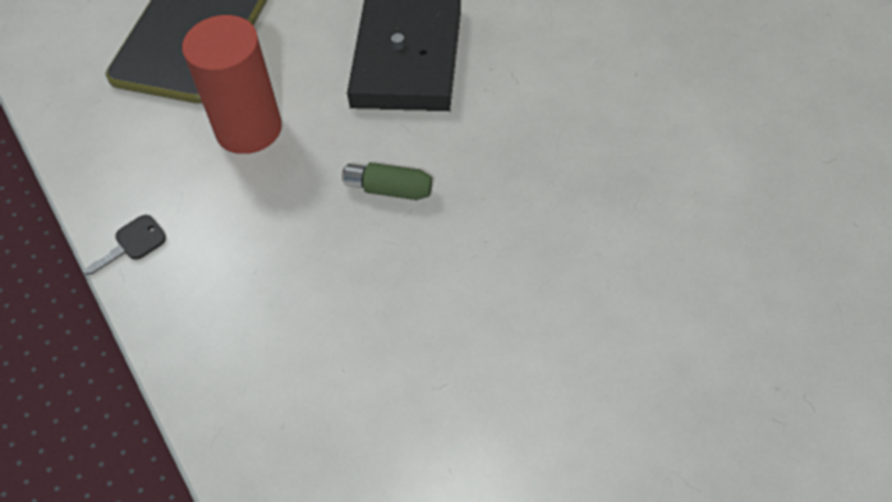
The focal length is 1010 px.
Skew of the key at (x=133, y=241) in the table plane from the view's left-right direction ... 40°
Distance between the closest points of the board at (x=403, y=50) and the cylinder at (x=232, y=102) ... 0.041 m
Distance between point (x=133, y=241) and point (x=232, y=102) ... 0.095 m
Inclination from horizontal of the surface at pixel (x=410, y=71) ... 0°
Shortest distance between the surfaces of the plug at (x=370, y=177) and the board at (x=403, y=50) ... 0.050 m
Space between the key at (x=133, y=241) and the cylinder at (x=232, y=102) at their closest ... 0.060 m
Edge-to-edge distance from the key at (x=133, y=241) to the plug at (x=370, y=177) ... 0.103 m
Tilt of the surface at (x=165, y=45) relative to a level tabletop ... 0°
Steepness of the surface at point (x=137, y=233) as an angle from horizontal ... 0°
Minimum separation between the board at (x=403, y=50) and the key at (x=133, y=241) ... 0.133 m
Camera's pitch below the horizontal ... 56°
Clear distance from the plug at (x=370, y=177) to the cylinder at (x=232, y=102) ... 0.054 m
